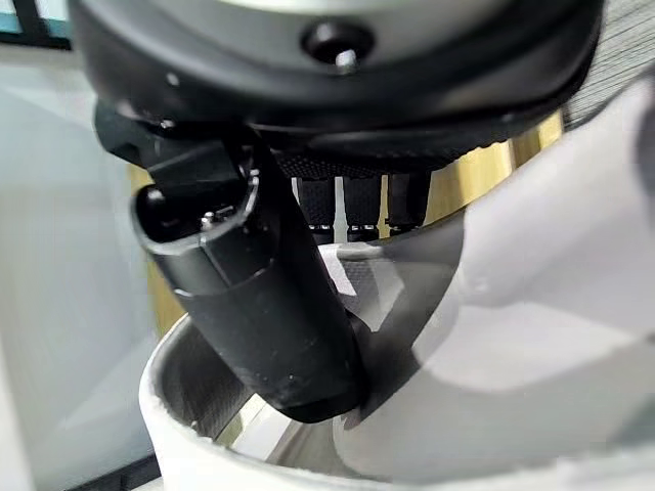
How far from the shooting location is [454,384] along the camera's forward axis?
86 millimetres

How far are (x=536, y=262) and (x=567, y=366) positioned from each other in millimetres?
40

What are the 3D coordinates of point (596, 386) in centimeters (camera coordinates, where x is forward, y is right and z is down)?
(6.7, 6.0, 2.9)

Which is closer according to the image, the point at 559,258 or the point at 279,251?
the point at 279,251

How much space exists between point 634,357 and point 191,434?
10.1 centimetres

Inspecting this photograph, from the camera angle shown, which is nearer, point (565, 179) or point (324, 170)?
point (324, 170)

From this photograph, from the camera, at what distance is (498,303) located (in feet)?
0.341

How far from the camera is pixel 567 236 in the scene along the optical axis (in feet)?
0.335

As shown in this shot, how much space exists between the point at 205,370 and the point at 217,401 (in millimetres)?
11

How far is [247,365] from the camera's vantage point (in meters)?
0.072

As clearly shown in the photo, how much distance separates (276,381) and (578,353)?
0.077 meters

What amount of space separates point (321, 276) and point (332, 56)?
0.044m

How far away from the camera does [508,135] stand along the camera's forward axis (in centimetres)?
6.2

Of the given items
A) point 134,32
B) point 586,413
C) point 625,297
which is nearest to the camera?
point 134,32

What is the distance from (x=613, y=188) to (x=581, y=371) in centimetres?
6.5

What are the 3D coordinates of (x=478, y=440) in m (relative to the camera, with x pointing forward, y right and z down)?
(0.066, 0.033, 0.040)

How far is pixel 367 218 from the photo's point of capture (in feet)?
0.434

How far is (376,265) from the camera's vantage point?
0.119 m

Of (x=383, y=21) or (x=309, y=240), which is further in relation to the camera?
(x=309, y=240)

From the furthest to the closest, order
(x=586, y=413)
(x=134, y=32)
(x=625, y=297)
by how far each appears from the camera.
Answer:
1. (x=625, y=297)
2. (x=586, y=413)
3. (x=134, y=32)

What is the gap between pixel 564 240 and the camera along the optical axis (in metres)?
0.102

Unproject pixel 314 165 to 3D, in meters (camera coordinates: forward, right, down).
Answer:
(0.072, -0.002, -0.021)

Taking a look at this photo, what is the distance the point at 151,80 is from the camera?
0.044m
